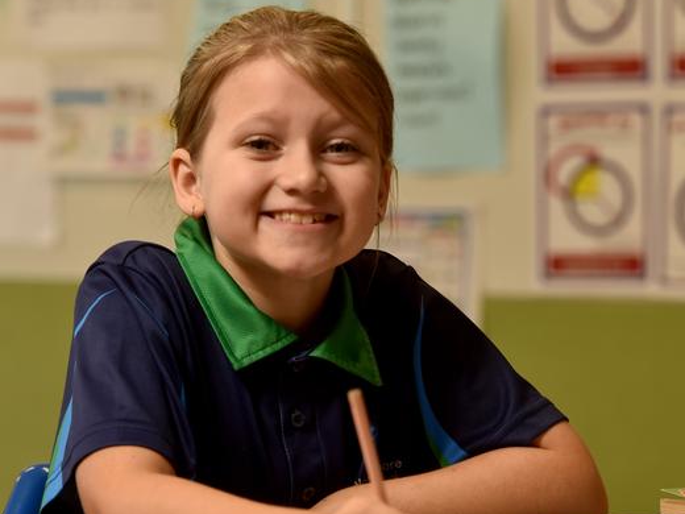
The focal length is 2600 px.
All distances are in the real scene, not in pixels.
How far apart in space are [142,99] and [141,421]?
3.06 m

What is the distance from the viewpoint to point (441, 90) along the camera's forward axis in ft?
15.4

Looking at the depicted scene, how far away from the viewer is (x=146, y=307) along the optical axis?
2383mm

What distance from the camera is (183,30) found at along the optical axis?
5.06m

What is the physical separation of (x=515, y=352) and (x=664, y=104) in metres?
0.52

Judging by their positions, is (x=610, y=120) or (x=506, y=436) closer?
(x=506, y=436)

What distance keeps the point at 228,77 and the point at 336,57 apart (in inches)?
4.1

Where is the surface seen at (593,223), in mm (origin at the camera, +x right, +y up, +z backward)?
(431, 58, -4468)

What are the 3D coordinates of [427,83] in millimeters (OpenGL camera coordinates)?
(153, 313, -4702)

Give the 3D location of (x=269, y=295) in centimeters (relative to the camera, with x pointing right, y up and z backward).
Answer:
(-7, -4, -253)

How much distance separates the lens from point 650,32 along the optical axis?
4382mm

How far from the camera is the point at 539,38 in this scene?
4516mm

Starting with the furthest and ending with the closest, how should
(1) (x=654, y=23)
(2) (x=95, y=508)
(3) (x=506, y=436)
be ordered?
(1) (x=654, y=23) → (3) (x=506, y=436) → (2) (x=95, y=508)

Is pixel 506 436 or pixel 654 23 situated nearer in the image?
pixel 506 436

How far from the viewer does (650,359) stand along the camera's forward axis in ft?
14.4

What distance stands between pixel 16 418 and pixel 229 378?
3.01m

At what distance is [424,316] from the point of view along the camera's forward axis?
8.69 ft

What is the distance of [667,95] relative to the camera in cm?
437

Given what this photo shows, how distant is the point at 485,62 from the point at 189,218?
2.00 m

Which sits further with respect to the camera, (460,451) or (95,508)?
(460,451)

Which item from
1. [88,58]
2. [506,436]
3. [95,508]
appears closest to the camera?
[95,508]

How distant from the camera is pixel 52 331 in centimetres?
528

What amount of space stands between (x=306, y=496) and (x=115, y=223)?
2.77m
